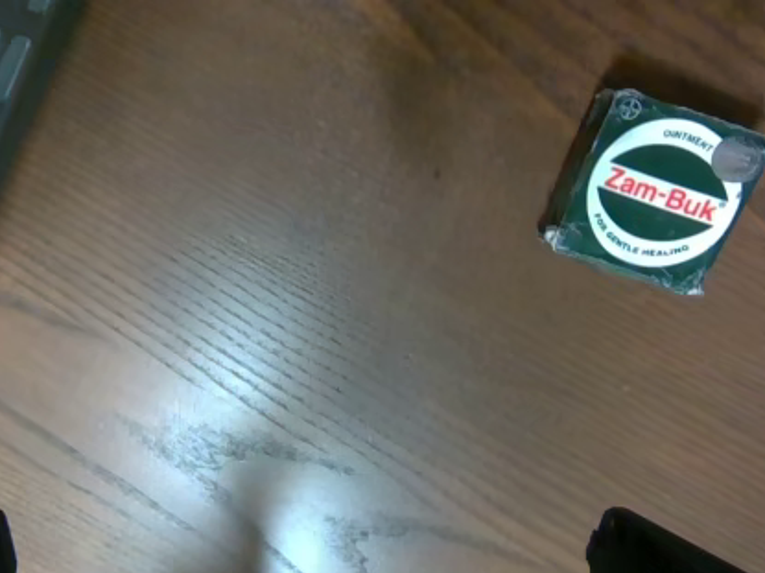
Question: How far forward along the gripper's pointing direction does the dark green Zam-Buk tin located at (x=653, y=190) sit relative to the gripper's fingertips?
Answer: About 15.9 cm.

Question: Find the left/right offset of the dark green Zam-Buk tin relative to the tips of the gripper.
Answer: Right 13.8 cm.

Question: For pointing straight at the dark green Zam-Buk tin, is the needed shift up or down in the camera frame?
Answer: Up.

